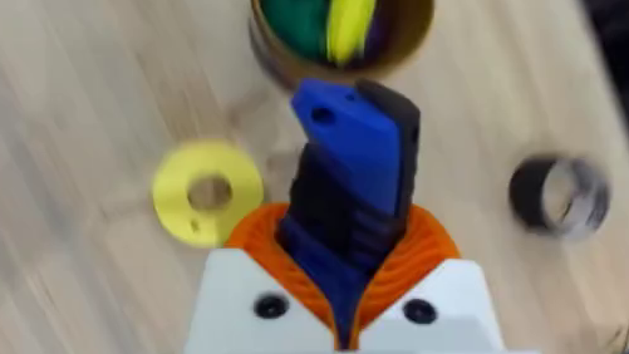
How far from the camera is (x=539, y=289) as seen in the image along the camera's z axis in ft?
1.655

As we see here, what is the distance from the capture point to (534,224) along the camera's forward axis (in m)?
0.468

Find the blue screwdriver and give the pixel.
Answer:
(349, 172)

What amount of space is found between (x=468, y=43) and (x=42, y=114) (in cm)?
39.6

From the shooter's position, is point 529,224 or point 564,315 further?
point 564,315

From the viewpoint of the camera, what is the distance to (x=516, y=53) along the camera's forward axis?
483 mm

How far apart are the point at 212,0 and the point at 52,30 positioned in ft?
0.422

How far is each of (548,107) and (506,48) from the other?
0.271ft

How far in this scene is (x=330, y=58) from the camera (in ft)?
1.208

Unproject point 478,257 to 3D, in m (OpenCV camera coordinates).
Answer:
(0.174, 0.086, 0.481)

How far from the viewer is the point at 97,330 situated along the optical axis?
385 millimetres

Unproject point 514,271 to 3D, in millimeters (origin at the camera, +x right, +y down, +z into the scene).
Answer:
(217, 103, 494)

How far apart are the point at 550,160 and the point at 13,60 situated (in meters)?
0.485

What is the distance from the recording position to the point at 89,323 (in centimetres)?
38.3

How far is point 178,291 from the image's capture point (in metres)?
0.401

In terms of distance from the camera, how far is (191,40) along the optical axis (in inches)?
15.60

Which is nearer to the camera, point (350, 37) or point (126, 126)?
point (350, 37)

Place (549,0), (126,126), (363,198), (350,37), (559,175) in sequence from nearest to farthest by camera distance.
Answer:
(363,198) → (350,37) → (126,126) → (559,175) → (549,0)
